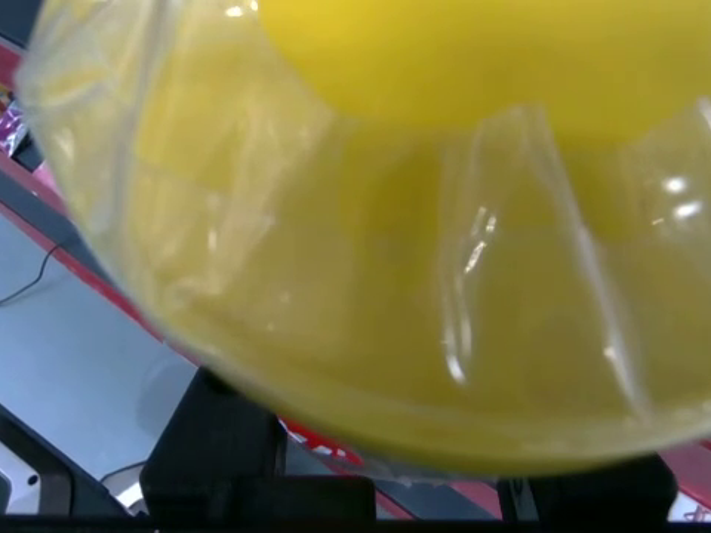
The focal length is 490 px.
Of the surface at (3, 58) and the surface at (114, 335), the one with the larger depth is the surface at (114, 335).
Between the surface at (596, 104) and the surface at (137, 397), the greater distance from the camera belongs to the surface at (137, 397).
The camera depth at the surface at (98, 313) is 128.4cm.
Measured from the camera, the surface at (145, 440) is 115.5cm away.
